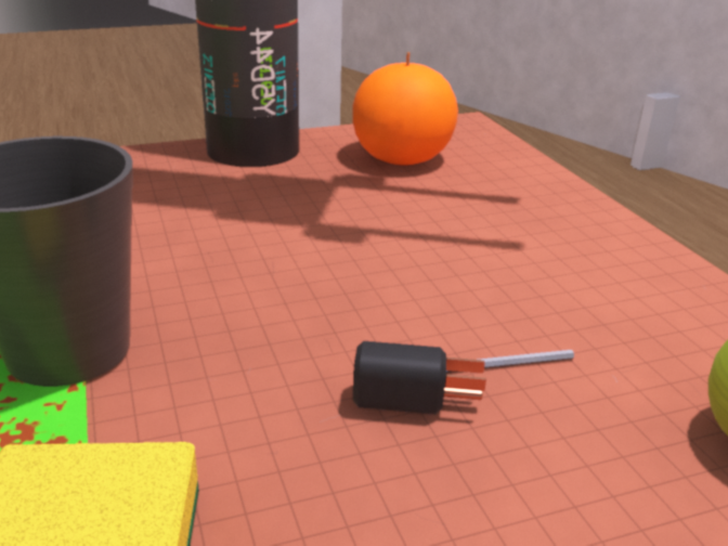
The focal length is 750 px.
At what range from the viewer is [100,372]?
0.35 m

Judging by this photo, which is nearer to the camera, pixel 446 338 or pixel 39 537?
pixel 39 537

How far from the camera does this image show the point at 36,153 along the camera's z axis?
13.95 inches

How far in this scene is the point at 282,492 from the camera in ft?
0.97

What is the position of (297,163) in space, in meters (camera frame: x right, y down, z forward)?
(-0.053, -0.087, 0.594)

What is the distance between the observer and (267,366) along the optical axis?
36.5 centimetres

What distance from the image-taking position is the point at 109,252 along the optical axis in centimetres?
32.2

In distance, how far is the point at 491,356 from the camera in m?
0.38

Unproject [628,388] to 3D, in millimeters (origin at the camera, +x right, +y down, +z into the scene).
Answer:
(126, 55, 361)

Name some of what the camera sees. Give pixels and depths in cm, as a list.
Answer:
- cup (44, 254): 30.0 cm
- plug (412, 377): 32.5 cm

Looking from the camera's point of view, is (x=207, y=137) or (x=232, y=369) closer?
(x=232, y=369)

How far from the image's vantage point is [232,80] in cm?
54.9

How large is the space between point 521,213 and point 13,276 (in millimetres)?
339

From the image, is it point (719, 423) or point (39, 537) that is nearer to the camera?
point (39, 537)

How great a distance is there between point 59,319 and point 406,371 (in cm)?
15.2

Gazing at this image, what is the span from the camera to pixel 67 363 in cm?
33.7

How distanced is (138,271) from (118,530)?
0.727 ft

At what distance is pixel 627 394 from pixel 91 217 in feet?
0.83
